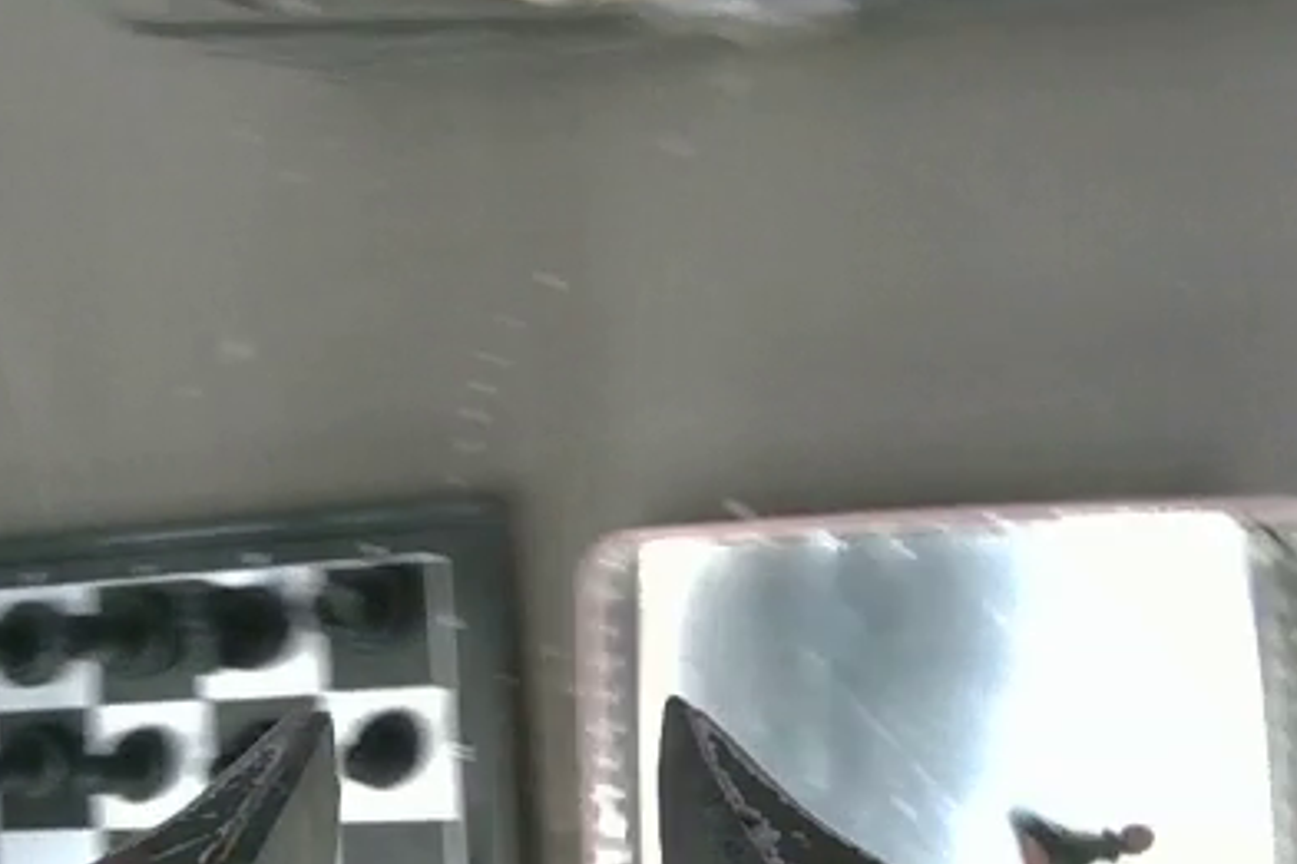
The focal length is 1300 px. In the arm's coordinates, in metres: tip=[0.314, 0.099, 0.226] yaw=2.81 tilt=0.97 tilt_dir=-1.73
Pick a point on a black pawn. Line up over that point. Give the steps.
Black pawn: at (388, 746)
Going straight down, the gripper lands at: (694, 688)
Offset right in the image ≈ -0.080 m
Offset up in the image ≈ -0.016 m
Image right, in the arm's axes = (cos(yaw), sin(yaw)) = (cos(2.81), sin(2.81)) = (-0.946, 0.326)
Image up, in the arm's axes = (-sin(yaw), cos(yaw)) = (-0.326, -0.946)
Move = offset right × image right + offset up × image up = -0.080 × (-0.946, 0.326) + (-0.016) × (-0.326, -0.946) = (0.081, -0.011) m
Goal = tip + move = (0.314, 0.099) + (0.081, -0.011) = (0.395, 0.088) m
Distance to move = √(0.081² + (-0.011)²) = 0.082 m
Lined up before the move (within 0.02 m)? 0.082 ≥ 0.02, so no
